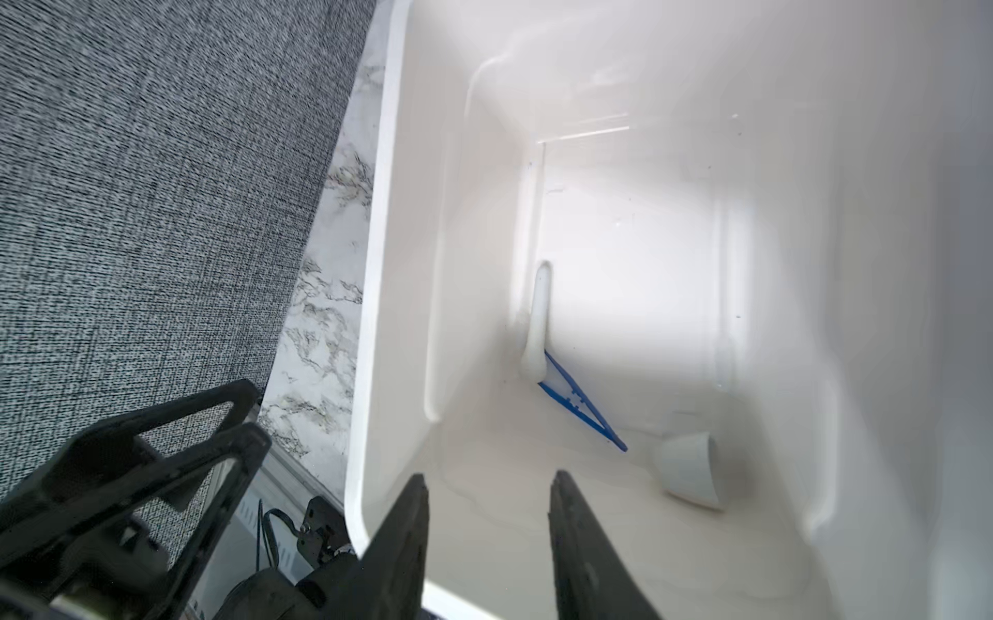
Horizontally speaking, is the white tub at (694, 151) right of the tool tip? Yes.
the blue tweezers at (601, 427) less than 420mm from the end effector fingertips Yes.
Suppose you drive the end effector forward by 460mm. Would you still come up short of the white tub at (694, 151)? No.
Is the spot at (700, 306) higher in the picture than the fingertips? Yes.
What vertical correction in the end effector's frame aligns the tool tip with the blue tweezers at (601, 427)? 133mm down.
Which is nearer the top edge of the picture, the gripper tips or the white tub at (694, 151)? The white tub at (694, 151).
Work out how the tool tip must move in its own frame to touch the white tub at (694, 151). 177mm right; 60mm up; 239mm forward.
